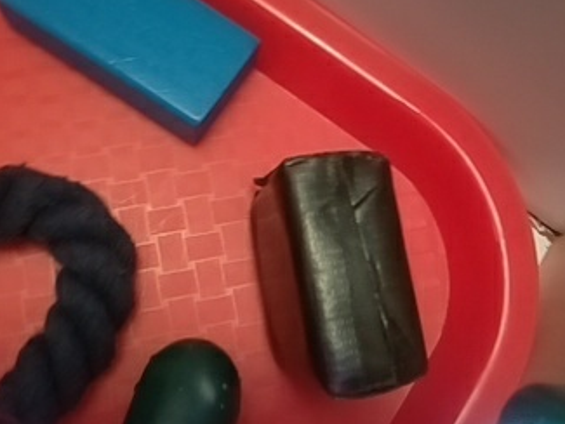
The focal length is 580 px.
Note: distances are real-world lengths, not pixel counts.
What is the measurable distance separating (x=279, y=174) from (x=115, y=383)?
7.3 centimetres

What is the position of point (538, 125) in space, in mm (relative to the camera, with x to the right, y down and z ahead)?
(73, -25, 168)

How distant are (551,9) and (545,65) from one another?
0.017m

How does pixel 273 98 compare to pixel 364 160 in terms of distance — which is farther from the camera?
pixel 273 98

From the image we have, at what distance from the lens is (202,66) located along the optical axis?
16.1 cm

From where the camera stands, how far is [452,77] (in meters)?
0.171

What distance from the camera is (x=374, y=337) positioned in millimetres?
123

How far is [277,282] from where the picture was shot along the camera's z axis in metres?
0.143

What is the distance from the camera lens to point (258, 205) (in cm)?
15.3

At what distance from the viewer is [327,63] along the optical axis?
17.2 centimetres

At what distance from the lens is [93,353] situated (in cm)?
13.8

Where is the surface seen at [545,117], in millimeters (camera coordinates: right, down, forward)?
(74, -27, 165)

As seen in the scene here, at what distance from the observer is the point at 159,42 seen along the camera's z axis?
0.160m

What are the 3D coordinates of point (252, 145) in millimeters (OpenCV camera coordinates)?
(-9, -20, 175)

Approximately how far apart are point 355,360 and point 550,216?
0.105 metres

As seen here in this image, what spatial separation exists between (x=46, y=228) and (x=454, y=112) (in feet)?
0.398

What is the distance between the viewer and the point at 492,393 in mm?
160

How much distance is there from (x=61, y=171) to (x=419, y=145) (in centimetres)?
10.6

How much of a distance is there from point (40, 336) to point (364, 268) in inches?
3.15
